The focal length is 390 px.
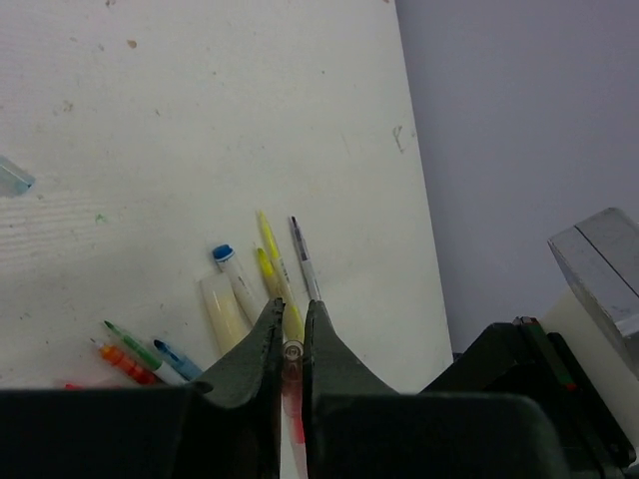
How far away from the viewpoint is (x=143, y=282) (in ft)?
0.84

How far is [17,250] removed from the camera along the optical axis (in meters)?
0.20

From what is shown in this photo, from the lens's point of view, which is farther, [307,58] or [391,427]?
[307,58]

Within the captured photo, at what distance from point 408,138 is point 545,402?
0.58 metres

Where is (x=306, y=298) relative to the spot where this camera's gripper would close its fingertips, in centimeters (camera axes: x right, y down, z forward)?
(-1.2, 3.3, 24.8)

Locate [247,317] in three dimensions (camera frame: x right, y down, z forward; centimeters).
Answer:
(-6.5, 6.3, 32.3)

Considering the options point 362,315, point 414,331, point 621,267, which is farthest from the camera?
point 414,331

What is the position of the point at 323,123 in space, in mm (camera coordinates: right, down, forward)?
(-2, -139, 454)

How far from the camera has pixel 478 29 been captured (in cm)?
65.9

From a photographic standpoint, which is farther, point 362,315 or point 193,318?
point 362,315

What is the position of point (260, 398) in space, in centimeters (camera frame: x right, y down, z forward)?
(-1.1, 2.5, 6.3)

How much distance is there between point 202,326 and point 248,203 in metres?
0.11

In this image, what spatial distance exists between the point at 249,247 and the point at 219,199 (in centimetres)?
5.0

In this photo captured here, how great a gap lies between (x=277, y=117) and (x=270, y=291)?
17.2cm

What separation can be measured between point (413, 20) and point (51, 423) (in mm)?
825

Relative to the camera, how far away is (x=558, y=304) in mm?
161

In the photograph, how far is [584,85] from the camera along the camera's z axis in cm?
59.6

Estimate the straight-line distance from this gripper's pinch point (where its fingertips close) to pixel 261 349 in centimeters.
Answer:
5.5

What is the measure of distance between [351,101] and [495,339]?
1.394ft

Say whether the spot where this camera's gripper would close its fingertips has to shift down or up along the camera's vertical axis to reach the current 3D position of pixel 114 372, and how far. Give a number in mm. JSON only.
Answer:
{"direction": "down", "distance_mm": 55}

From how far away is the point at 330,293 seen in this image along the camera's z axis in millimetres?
431

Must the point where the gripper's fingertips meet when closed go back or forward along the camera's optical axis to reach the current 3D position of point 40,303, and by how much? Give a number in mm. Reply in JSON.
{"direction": "forward", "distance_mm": 59}

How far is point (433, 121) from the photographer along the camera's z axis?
726 mm

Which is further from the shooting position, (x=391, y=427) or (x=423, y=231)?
(x=423, y=231)

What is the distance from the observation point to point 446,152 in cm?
72.4

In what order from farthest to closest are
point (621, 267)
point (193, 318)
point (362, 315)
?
point (362, 315) > point (193, 318) > point (621, 267)

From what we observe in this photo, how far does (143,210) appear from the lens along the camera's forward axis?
261mm
